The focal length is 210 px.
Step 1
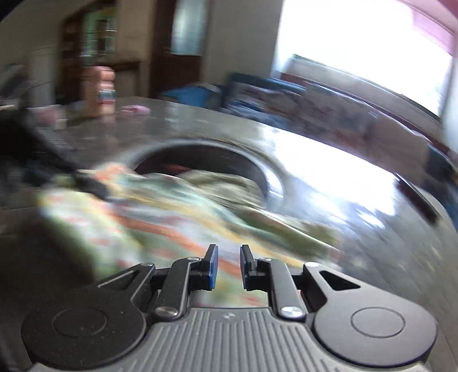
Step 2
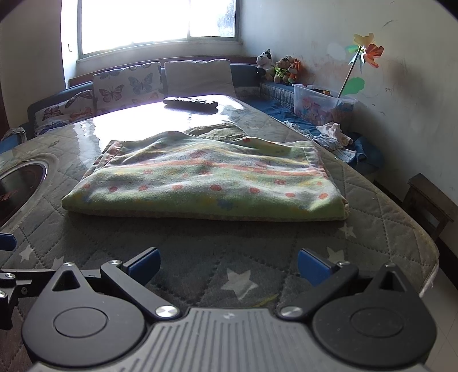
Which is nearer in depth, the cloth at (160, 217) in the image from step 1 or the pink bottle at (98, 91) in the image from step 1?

The cloth

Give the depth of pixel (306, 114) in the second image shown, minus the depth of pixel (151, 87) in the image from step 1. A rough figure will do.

-1051 mm

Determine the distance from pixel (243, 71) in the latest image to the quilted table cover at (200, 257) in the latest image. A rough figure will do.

Around 2099 mm

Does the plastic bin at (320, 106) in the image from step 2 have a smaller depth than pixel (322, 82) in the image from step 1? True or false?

True

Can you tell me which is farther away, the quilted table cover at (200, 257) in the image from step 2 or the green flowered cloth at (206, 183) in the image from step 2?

The green flowered cloth

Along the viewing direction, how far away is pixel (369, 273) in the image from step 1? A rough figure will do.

Around 205 mm

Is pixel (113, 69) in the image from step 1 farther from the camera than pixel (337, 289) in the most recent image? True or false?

True

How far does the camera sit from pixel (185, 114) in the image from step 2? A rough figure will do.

Around 466 mm

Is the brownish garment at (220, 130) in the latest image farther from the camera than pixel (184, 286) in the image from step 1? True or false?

True

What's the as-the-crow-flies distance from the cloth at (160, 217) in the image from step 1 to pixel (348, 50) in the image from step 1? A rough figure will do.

Around 2829 mm

